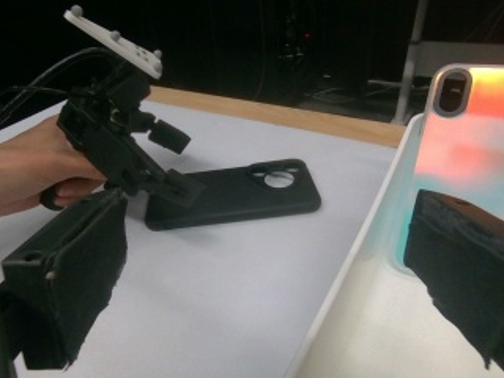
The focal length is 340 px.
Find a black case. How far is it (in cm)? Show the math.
Location: (237, 202)
Endpoints: (146, 205), (314, 184)
Size in the image = sqrt((314 - 146)**2 + (205 - 184)**2) = 169 px
Physical size ~ 16.3 cm
Depth = focal length * physical size / size in the image = 340 * 16.3 / 169 = 32.8 cm
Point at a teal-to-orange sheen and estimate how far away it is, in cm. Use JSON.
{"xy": [485, 148], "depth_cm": 22.3}
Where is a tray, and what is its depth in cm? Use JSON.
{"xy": [361, 237], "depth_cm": 15.6}
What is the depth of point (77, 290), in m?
0.070
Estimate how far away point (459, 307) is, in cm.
7.5
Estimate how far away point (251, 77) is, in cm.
162.4
